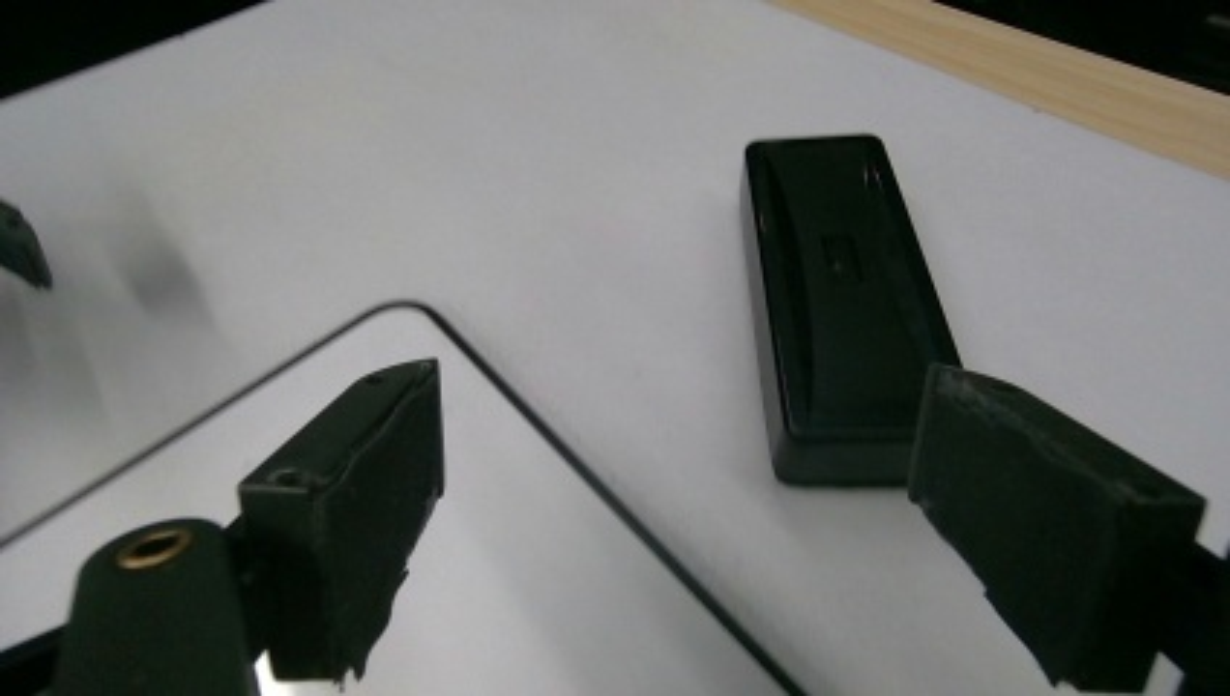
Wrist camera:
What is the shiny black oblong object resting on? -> A white surface
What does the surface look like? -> It is a smooth, whitish surface with a thin dark line across it.
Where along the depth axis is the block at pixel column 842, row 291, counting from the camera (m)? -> Looks like 0.18 m.
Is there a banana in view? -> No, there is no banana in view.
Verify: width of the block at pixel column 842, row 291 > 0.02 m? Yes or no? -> yes
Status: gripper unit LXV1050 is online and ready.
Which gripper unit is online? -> LXV1050
